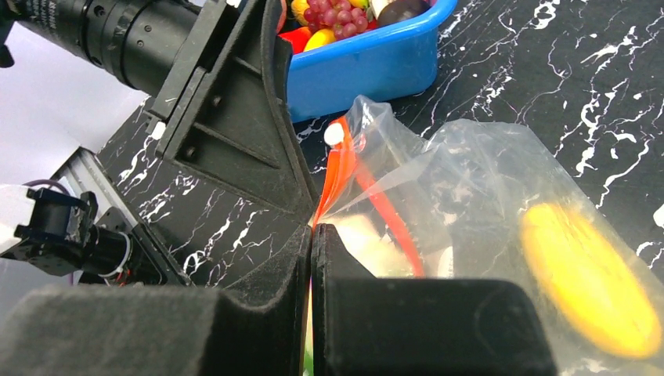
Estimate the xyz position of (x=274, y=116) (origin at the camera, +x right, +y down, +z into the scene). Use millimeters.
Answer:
(-30, -39, 177)

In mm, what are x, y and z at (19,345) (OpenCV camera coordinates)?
(-28, 14, 30)

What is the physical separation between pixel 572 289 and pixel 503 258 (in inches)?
2.31

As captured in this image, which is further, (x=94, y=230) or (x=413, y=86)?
(x=94, y=230)

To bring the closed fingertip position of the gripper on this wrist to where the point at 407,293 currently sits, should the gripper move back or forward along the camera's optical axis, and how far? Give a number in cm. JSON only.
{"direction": "back", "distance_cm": 11.6}

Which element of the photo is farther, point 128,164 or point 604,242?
point 128,164

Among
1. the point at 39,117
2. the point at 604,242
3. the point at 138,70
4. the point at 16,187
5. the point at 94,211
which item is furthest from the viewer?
the point at 39,117

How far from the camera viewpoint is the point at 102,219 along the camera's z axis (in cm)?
54.8

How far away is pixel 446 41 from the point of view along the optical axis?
0.443 m

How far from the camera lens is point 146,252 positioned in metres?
0.482

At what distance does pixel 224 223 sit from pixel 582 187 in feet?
1.331

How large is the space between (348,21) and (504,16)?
0.198 metres

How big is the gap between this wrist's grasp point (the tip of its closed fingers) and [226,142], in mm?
70

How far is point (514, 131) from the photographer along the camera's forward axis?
35.4 centimetres

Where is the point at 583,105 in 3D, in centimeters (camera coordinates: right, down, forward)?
(25.6, -8.8, 34.2)

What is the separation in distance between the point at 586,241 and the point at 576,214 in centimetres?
3.6

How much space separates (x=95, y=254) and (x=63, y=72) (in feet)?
1.197

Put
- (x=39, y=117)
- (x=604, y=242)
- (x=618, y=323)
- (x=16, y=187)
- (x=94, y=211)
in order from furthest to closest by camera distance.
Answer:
1. (x=39, y=117)
2. (x=94, y=211)
3. (x=16, y=187)
4. (x=604, y=242)
5. (x=618, y=323)

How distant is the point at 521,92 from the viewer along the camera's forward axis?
374mm

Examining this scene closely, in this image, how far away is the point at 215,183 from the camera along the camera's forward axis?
0.180 m

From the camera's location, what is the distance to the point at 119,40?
0.181 meters

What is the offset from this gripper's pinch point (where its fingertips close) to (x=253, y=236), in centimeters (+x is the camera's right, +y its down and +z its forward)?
(-9.1, 3.9, 27.8)

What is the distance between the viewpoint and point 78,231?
404mm

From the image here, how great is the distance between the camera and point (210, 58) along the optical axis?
0.182 m

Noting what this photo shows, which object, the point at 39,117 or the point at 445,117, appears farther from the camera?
the point at 39,117

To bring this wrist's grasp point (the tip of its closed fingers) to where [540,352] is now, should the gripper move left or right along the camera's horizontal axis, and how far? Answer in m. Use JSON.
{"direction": "right", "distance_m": 0.027}

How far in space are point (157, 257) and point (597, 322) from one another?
0.493 meters
